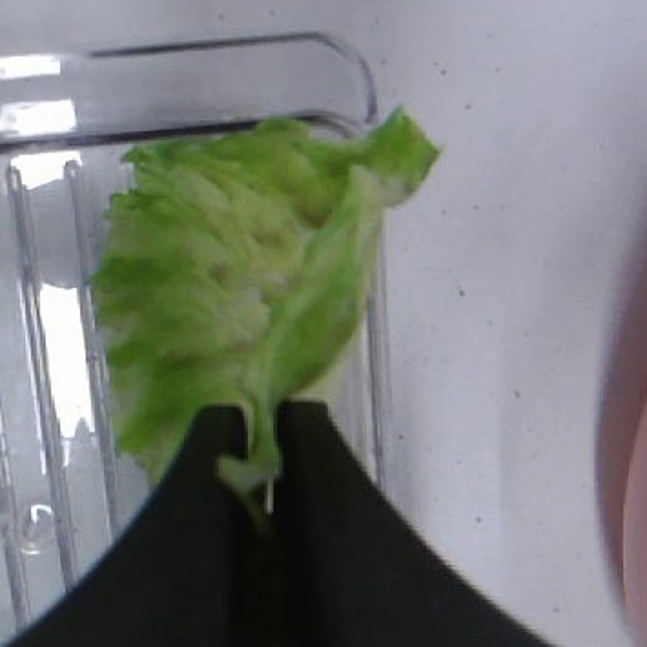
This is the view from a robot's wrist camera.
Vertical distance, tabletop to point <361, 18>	0 millimetres.
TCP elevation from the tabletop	68 millimetres.
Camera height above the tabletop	179 millimetres.
